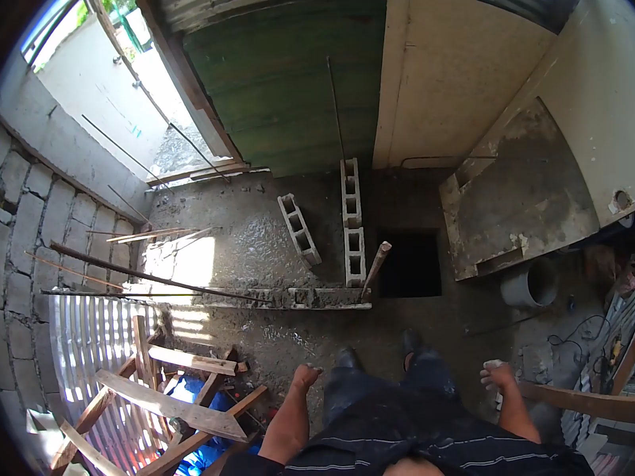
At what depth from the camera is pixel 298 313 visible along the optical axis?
4.239 ft

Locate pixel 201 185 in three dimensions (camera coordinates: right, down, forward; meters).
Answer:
(-0.905, -0.405, 1.720)

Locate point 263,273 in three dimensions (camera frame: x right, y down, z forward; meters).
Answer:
(-0.327, 0.209, 1.436)

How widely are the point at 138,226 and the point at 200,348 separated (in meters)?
1.083

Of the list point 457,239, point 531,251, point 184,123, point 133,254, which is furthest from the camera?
point 184,123

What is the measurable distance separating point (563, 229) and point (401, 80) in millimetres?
918

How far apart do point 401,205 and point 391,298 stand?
1.943 feet

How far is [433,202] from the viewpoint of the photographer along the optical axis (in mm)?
1447

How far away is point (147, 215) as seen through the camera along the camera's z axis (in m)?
1.654

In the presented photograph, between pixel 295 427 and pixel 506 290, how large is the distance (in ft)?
4.592

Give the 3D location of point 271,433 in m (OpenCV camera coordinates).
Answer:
(-0.102, 0.381, 0.362)

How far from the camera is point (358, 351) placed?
1227 millimetres

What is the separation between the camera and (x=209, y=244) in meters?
1.519

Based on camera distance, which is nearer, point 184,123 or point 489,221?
point 489,221

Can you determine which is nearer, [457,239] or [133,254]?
[457,239]

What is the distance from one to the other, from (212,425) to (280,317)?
700mm

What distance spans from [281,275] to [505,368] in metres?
1.211

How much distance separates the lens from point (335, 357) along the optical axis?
1.233 meters

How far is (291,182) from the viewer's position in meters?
1.638

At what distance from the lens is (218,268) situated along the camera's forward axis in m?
1.491

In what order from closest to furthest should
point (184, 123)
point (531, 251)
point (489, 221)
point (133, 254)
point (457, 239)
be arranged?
point (531, 251)
point (489, 221)
point (457, 239)
point (133, 254)
point (184, 123)

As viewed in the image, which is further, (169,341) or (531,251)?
(169,341)

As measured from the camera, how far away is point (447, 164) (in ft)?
4.718
